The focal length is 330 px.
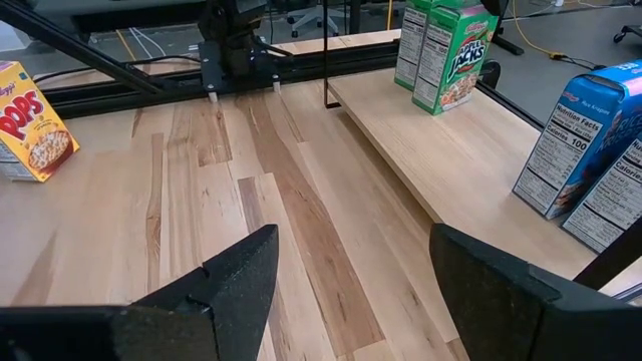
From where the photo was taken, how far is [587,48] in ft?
9.386

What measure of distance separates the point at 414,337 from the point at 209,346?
24.9 centimetres

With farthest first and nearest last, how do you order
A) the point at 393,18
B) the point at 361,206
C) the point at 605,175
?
the point at 393,18
the point at 361,206
the point at 605,175

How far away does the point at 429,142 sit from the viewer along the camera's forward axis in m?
0.381

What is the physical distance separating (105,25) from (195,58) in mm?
311

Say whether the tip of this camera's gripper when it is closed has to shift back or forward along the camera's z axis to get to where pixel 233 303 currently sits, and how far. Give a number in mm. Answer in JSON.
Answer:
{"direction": "back", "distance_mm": 42}

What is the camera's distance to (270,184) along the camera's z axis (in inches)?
15.60

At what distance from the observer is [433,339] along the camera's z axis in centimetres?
26.5

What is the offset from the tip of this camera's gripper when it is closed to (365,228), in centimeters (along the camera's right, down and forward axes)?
(2.9, 3.3, 23.9)

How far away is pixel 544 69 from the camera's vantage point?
8.404 ft

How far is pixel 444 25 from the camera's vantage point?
354mm

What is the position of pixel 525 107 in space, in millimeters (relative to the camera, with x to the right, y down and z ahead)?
(1313, -479, 2156)

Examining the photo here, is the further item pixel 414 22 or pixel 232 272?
pixel 414 22

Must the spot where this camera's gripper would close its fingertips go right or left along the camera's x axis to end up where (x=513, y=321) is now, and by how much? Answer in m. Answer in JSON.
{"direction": "right", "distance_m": 0.027}

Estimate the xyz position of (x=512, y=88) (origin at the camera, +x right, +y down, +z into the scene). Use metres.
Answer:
(1.332, -0.659, 2.344)

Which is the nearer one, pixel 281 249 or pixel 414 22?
pixel 281 249

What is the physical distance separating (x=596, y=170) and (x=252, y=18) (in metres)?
0.456

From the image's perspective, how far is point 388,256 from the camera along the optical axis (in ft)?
1.057

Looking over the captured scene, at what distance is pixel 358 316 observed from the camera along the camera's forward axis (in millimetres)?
279

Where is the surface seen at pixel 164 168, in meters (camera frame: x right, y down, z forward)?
(-0.211, -0.014, 0.415)

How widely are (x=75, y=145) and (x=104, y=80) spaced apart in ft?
0.610

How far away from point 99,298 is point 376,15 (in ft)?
11.381

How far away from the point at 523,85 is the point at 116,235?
2723 mm

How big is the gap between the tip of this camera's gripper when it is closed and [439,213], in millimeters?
218

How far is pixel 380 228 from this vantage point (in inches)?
13.71

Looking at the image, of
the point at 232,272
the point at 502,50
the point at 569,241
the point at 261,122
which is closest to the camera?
the point at 232,272

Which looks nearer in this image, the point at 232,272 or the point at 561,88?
the point at 232,272
